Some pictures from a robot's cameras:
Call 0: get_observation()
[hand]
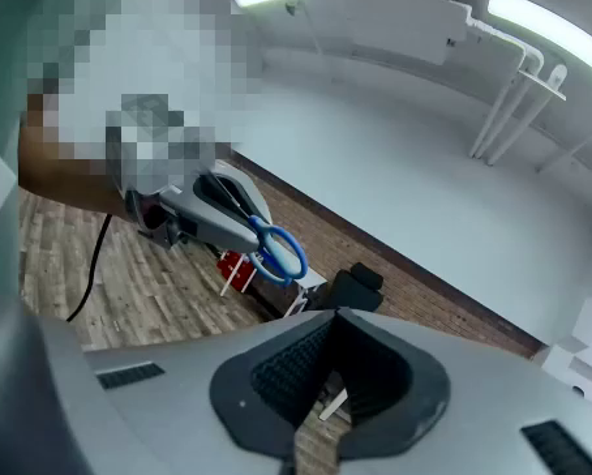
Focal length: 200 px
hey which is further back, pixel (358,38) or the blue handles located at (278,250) Pixel (358,38).
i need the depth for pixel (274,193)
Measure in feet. 8.3 ft.
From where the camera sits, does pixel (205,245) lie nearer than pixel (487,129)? No.
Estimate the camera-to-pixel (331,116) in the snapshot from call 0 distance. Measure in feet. 7.1 ft.
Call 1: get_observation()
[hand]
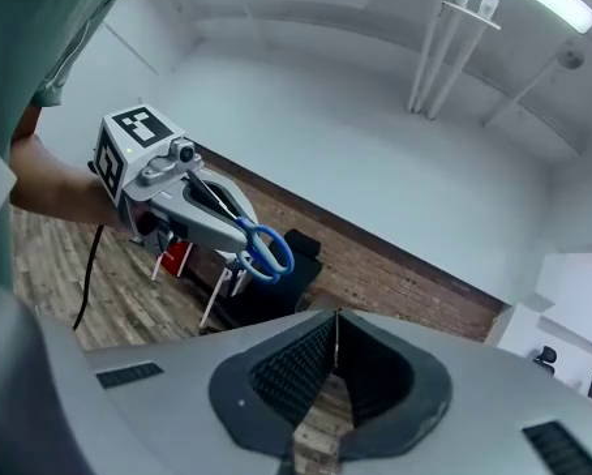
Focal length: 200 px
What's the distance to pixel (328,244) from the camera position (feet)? 5.9 ft.
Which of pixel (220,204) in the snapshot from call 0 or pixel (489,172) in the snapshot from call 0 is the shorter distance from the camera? Pixel (220,204) in the snapshot from call 0.
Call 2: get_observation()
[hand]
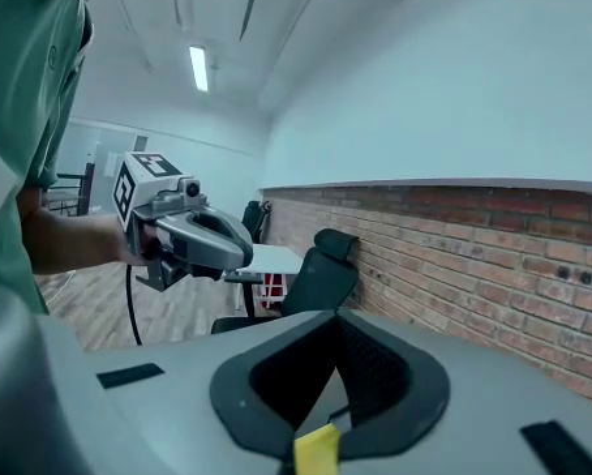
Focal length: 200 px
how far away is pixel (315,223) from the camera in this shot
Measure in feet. 5.3 ft.
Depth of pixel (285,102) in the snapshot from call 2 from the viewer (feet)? 9.8 ft.
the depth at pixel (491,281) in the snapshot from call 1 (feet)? 4.1 ft.
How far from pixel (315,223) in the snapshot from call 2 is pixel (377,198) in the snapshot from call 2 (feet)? 2.4 ft.
